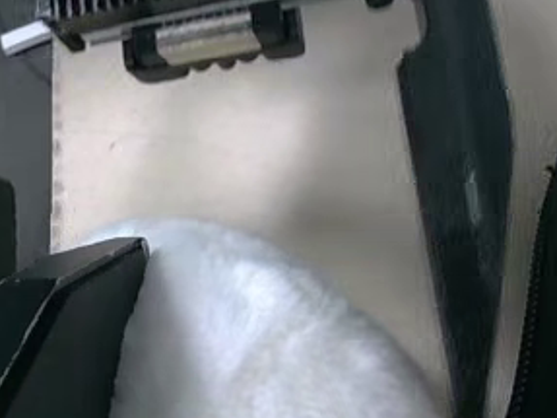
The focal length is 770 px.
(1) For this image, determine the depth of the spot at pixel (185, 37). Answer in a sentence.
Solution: From where the picture was taken, the spot at pixel (185, 37) is about 13.4 centimetres away.
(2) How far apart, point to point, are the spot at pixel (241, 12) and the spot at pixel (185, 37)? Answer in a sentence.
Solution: The actual distance between the spot at pixel (241, 12) and the spot at pixel (185, 37) is close to 1.1 centimetres.
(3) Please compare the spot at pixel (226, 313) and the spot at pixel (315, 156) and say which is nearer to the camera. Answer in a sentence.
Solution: Looking at the spot at pixel (226, 313) and the spot at pixel (315, 156), what sits nearer the lens is the spot at pixel (226, 313).
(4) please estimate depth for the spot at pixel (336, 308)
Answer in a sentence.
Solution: The spot at pixel (336, 308) appears at a camera distance of 10.1 centimetres.
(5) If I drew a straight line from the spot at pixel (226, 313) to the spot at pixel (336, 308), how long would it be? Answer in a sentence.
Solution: Measured point to point, the spot at pixel (226, 313) and the spot at pixel (336, 308) are 1.5 centimetres apart.
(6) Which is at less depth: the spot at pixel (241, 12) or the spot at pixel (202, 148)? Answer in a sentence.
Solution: Depth-wise, of the spot at pixel (241, 12) and the spot at pixel (202, 148), the nearer is the spot at pixel (241, 12).
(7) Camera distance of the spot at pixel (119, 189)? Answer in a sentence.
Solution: Looking through the camera, the spot at pixel (119, 189) is about 20.3 centimetres away.
